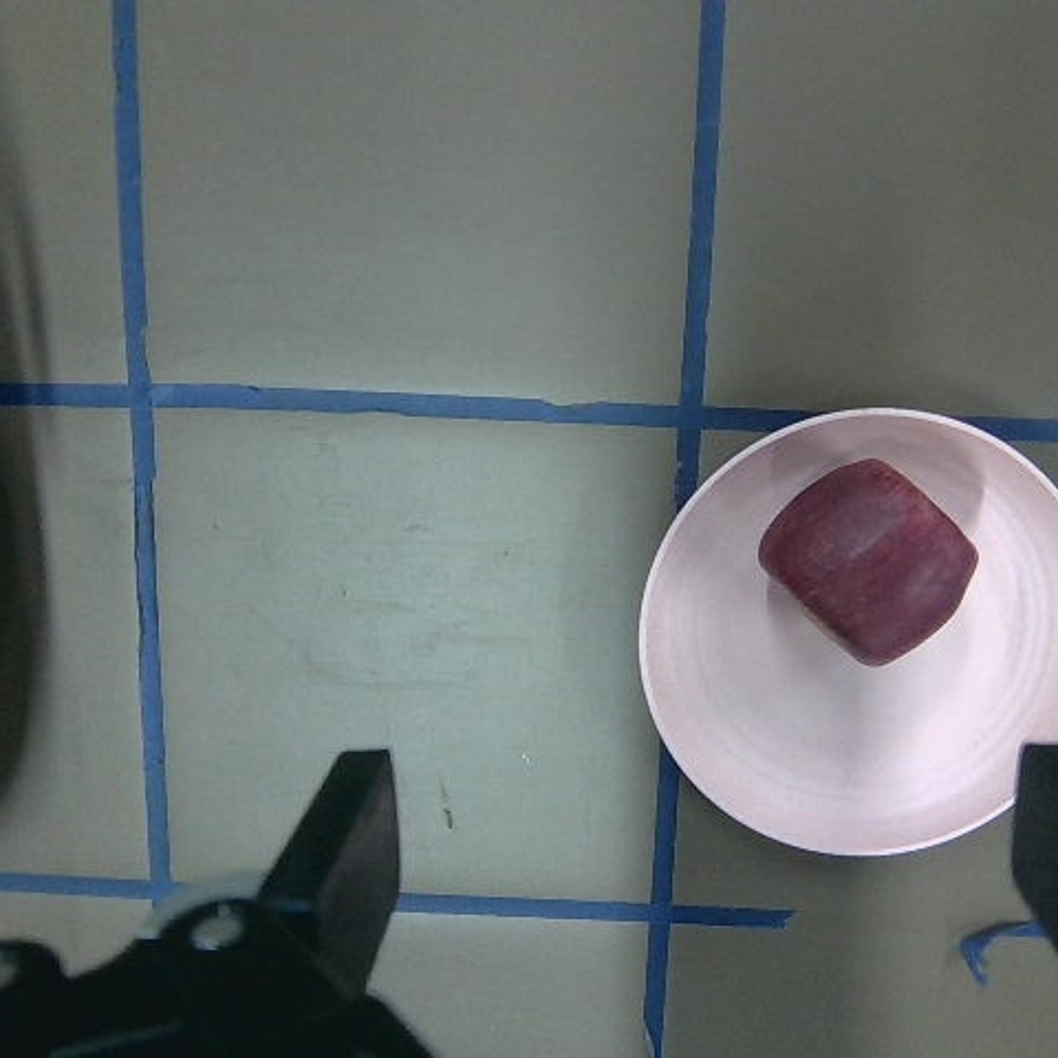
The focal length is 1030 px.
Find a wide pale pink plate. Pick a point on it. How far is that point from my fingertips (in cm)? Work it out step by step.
Where the fingertips would meet: at (702, 775), depth ≈ 15.9 cm
Wide pale pink plate: at (823, 750), depth ≈ 47.4 cm
Ahead = object depth - fingertip depth = 47.4 - 15.9 = 31.5 cm
Right of the fingertips ≈ 7.8 cm
Down from the fingertips ≈ 6.5 cm
Distance = sqrt(ahead^2 + right^2 + down^2) = sqrt(31.5^2 + 7.8^2 + 6.5^2) = 33.1 cm
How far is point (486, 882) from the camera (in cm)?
49.5
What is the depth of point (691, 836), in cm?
48.9
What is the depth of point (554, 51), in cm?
42.2
